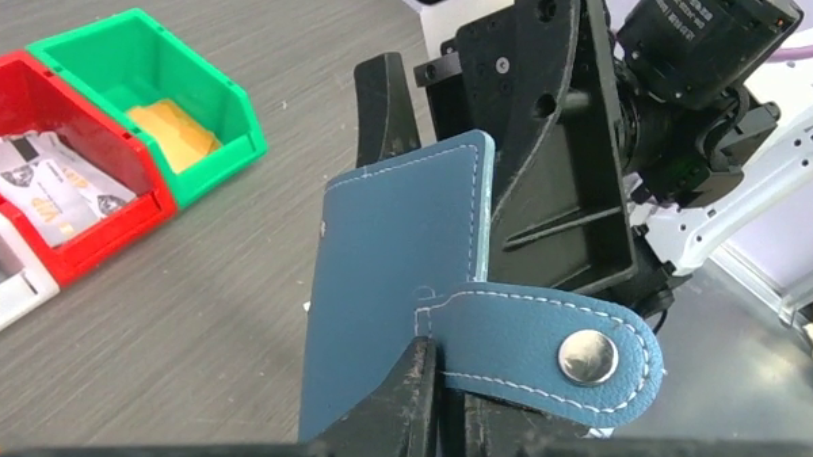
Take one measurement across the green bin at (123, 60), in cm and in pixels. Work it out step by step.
Physical span ≈ 18.4 cm
Edge pixels: (91, 24), (234, 172)
Span in pixels = √((234 - 91)² + (172 - 24)²) = 206 px
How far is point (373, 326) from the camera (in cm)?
15.0
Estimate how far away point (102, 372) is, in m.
0.465
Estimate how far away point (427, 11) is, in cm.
24.7
